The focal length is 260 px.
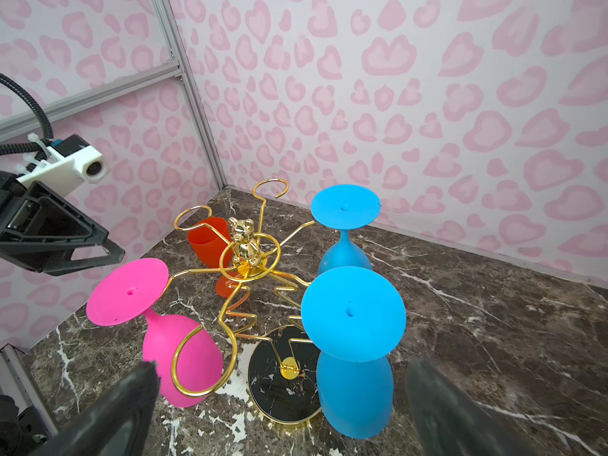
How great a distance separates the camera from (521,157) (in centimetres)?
51.4

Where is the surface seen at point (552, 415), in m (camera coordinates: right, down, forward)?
(0.352, 0.250, 0.400)

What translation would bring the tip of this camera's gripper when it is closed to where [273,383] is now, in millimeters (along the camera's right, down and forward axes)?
(-46, 198, 341)

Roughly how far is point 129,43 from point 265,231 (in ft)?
1.922

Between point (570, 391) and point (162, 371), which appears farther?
point (570, 391)

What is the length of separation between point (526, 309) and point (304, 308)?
1.718 feet

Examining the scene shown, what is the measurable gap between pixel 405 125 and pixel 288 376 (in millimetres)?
527

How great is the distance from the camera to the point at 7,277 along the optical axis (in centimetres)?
52.3

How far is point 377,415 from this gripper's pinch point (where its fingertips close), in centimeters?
20.9

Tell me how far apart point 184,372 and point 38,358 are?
0.536 metres

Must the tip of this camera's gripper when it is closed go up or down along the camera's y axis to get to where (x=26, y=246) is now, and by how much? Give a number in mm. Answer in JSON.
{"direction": "up", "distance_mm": 36}

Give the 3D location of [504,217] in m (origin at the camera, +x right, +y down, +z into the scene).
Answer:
(0.423, -0.021, 0.588)

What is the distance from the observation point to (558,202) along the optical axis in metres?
0.527

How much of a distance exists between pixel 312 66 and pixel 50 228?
1.875ft

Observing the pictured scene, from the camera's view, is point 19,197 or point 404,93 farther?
point 404,93

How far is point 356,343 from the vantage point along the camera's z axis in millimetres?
180

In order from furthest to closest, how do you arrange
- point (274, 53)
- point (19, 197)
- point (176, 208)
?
point (176, 208), point (274, 53), point (19, 197)

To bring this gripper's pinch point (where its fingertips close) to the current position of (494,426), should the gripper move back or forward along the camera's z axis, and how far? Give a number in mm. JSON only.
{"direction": "back", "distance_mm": 26}

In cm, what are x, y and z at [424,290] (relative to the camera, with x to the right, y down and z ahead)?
(25.0, 12.2, 56.4)

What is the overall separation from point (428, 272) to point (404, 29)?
0.453 meters

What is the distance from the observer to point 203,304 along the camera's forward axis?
0.585 m

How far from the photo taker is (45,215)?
0.226 metres

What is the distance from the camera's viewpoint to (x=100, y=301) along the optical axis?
225mm

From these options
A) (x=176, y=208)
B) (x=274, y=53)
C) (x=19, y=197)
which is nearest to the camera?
(x=19, y=197)

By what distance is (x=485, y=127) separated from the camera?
51.4cm

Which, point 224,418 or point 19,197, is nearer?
point 19,197

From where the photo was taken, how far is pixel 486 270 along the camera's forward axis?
0.586 m
